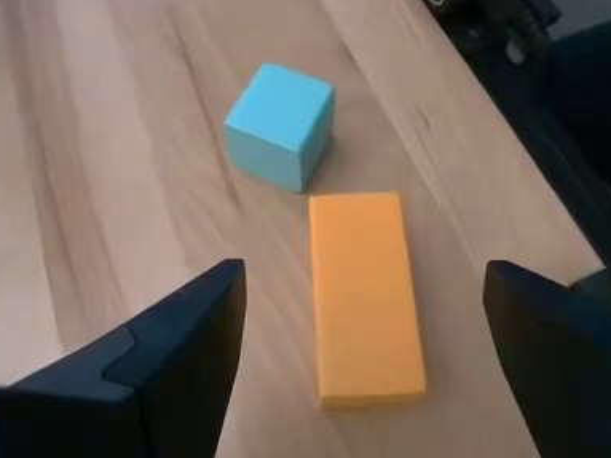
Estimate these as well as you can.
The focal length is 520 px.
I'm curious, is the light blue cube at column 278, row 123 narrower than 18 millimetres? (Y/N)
N
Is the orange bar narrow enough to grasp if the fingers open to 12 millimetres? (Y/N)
N
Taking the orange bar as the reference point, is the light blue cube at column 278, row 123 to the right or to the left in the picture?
left
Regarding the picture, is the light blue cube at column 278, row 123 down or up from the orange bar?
up
